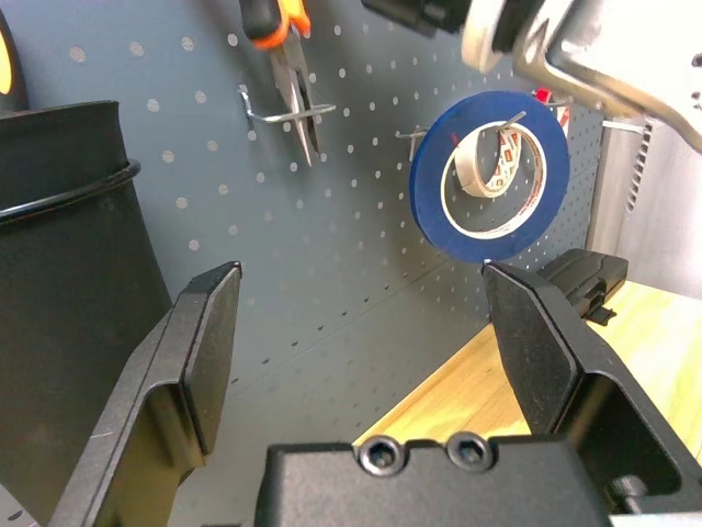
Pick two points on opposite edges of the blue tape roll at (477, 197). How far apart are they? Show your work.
Actual size ≈ 13.0 cm
Endpoints: (446, 253), (534, 99)
Apparent size = √((534 - 446)² + (253 - 99)²) = 177 px
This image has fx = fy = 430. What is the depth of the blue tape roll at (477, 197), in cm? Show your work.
Distance from the camera = focal length × actual size / apparent size = 430 × 13.0 / 177 = 31.6 cm
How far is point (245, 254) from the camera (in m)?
0.249
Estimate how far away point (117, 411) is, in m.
0.073
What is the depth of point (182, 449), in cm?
8.7
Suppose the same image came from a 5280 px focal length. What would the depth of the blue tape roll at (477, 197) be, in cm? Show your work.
Distance from the camera = focal length × actual size / apparent size = 5280 × 13.0 / 177 = 387.8 cm
